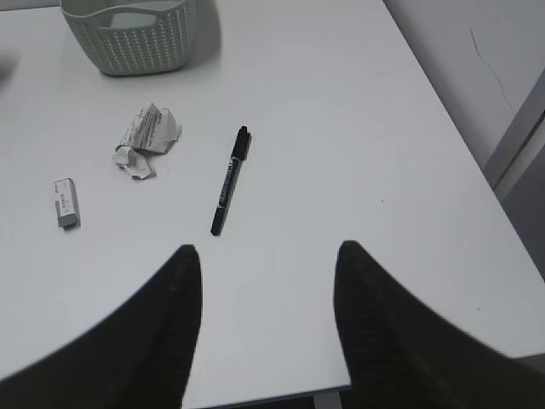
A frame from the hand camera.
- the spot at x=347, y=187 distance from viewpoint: 41 cm
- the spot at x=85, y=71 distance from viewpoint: 53 cm
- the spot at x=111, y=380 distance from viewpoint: 6 cm
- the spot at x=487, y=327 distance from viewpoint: 33 cm
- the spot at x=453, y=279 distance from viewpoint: 35 cm
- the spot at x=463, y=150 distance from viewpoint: 44 cm
